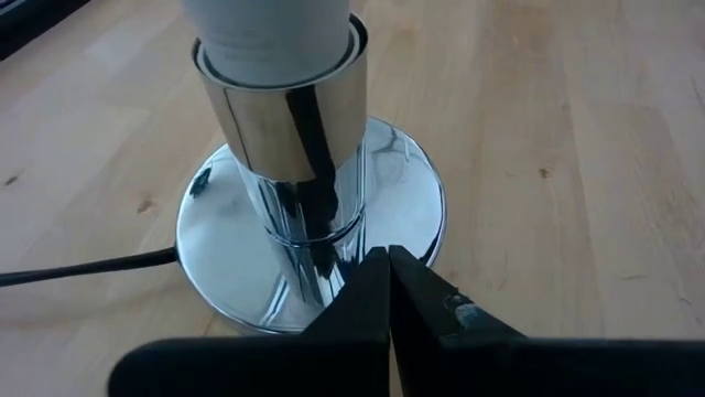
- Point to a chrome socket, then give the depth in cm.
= column 289, row 121, 8 centimeters
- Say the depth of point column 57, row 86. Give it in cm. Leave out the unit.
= 24
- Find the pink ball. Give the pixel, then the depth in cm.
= Not found.
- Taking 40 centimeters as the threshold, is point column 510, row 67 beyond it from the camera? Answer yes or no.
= No.
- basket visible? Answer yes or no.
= No.
